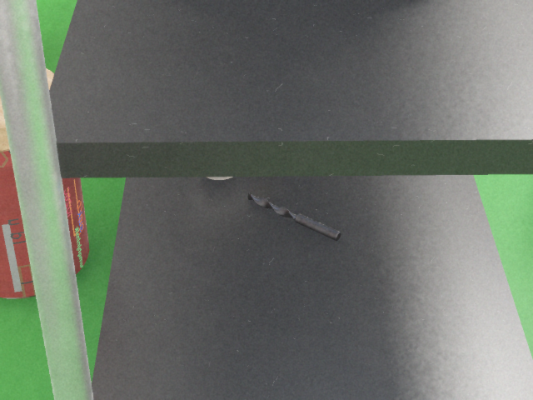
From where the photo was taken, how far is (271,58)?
359 mm

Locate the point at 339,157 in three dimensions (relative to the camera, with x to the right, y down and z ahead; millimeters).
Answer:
(23, -13, 319)

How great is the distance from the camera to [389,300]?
0.468m

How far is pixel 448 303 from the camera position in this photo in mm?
466

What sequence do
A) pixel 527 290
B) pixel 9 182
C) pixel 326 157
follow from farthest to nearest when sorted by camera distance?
pixel 527 290 → pixel 9 182 → pixel 326 157

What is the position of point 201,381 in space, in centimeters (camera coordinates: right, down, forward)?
(-2.8, 7.7, 42.7)

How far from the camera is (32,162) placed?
31.0 centimetres

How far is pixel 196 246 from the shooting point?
0.500 m

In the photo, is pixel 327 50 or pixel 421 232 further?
pixel 421 232

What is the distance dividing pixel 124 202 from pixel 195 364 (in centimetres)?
12.5

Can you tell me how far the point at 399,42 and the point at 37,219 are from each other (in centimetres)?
14.6

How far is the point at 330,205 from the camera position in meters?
0.528

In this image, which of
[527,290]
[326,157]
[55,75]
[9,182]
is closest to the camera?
[326,157]

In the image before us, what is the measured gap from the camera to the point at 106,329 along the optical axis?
45.2 centimetres

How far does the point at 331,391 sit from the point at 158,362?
0.076 m

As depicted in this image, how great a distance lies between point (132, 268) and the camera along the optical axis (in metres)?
0.486

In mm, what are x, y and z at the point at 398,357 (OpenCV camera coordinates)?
(58, 69, 438)

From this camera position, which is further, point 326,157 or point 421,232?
point 421,232

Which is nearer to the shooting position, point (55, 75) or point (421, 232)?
point (55, 75)

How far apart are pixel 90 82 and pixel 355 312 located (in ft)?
0.590

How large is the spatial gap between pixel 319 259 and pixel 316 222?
0.95 inches

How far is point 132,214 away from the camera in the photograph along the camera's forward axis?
0.521 m

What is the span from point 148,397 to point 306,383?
2.62 inches
